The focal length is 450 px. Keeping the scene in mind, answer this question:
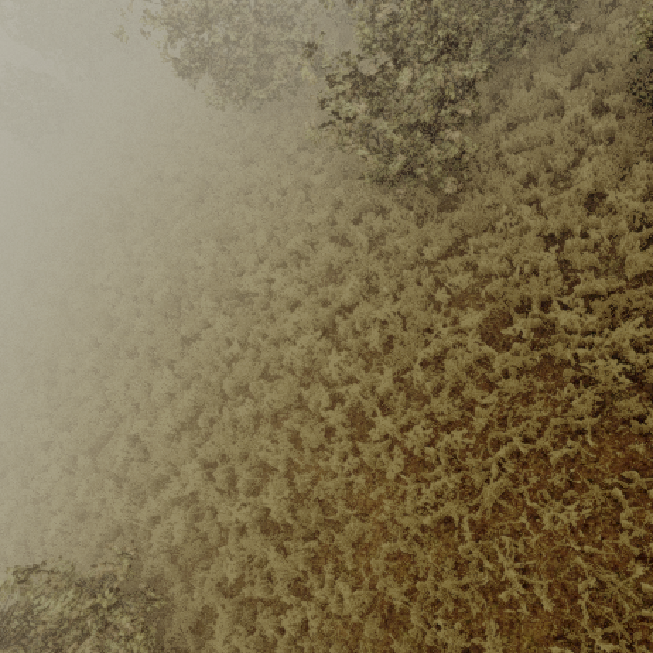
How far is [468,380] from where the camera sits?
25.8 feet

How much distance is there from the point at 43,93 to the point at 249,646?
1128 inches

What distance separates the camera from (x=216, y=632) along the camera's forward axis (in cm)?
733

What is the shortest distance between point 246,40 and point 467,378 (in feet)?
32.6

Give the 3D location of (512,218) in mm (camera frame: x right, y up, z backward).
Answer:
(3740, 2147, -9380)

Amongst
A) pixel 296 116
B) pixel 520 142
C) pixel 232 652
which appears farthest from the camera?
pixel 296 116

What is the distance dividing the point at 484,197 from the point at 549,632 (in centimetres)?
768

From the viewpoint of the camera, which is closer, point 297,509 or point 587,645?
point 587,645

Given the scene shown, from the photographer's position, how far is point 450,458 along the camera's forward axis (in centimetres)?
763

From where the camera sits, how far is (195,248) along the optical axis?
14039 millimetres

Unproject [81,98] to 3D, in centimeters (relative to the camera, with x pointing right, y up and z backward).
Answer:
(-1479, 1365, -2768)

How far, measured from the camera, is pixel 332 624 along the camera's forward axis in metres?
7.21

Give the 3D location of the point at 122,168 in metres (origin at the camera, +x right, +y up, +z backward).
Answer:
(-8.84, 6.75, -19.73)

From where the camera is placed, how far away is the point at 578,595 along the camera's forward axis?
5.97m

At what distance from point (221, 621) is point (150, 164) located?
17.7 metres

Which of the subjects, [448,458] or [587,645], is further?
[448,458]

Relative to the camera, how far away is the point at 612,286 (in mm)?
7611

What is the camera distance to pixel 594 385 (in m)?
7.16

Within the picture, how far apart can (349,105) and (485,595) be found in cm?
817

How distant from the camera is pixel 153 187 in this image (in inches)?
688

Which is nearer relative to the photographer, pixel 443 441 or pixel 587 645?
pixel 587 645

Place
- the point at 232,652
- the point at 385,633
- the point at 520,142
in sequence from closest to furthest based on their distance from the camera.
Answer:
the point at 385,633
the point at 232,652
the point at 520,142

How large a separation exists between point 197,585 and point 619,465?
25.0ft
